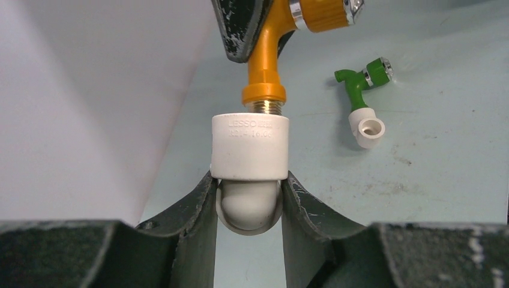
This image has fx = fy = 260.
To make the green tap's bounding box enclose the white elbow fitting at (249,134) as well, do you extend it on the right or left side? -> Left
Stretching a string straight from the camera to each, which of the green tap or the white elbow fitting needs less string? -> The white elbow fitting
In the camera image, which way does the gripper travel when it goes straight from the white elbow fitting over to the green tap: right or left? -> Right
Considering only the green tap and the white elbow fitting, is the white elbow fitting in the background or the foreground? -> The foreground
